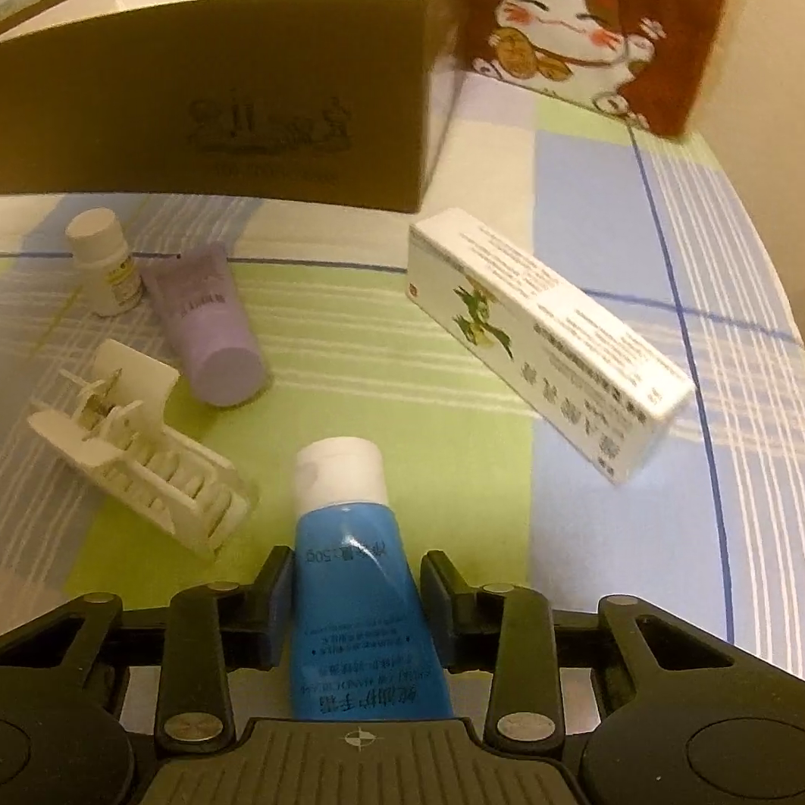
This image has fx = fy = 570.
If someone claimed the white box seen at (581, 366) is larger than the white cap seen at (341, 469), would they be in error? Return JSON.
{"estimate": "no"}
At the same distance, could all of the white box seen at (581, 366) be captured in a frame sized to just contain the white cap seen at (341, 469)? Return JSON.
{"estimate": "no"}
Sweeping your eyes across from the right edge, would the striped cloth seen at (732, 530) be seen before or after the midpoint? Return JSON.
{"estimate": "before"}
